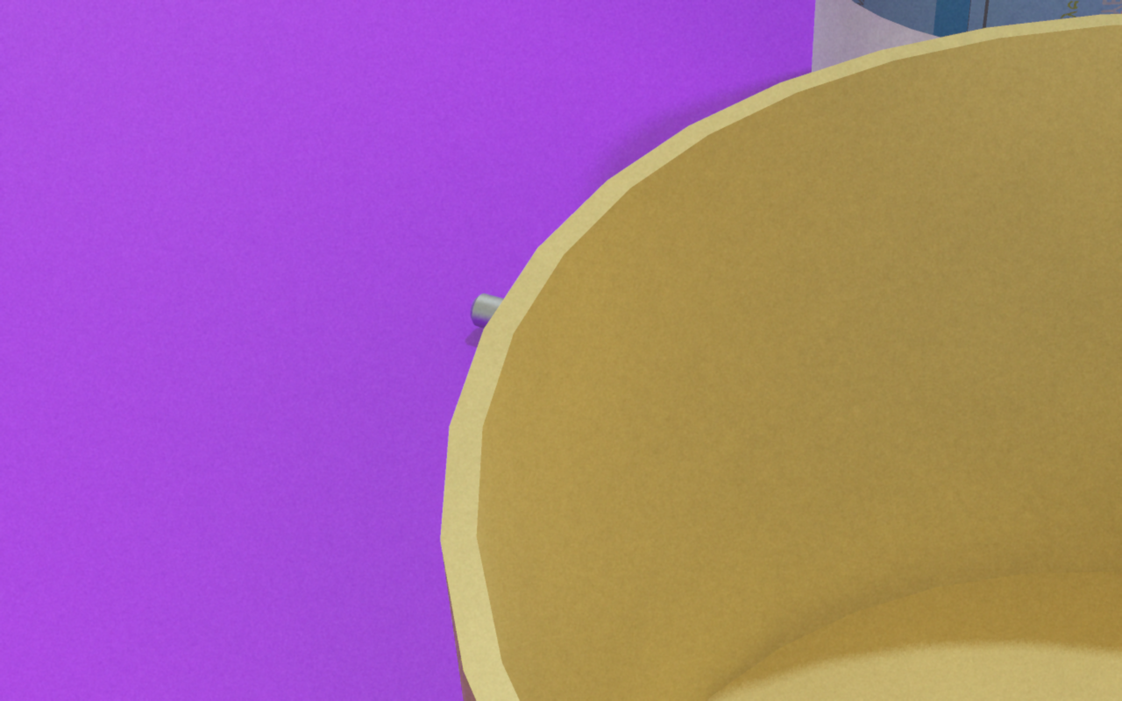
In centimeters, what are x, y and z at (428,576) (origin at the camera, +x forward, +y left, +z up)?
(27.6, 2.1, -3.6)

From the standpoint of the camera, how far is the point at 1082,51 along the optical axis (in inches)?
8.45

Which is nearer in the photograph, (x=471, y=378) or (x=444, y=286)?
(x=471, y=378)

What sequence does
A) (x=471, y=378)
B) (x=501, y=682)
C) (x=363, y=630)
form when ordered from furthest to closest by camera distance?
(x=363, y=630) > (x=471, y=378) > (x=501, y=682)

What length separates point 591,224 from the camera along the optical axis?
0.595ft

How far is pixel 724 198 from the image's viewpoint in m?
0.202

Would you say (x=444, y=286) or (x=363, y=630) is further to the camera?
(x=444, y=286)

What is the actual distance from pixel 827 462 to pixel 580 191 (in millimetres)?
141

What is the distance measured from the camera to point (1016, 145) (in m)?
0.221

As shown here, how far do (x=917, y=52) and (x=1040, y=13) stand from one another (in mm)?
123

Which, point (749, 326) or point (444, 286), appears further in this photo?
point (444, 286)

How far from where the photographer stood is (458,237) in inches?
13.96

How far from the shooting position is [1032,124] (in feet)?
0.720

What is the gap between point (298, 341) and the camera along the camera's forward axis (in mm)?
328

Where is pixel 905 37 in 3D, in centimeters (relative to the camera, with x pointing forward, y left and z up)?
(33.6, -6.7, 6.1)

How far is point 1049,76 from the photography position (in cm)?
21.6

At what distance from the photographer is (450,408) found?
1.016 ft

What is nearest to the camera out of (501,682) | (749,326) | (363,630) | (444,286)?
(501,682)

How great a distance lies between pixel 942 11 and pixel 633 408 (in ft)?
0.516

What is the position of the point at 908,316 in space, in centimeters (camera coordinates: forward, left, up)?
(23.2, -4.6, 0.5)

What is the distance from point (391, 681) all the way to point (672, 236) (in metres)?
0.095

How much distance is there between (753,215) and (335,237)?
16.4cm
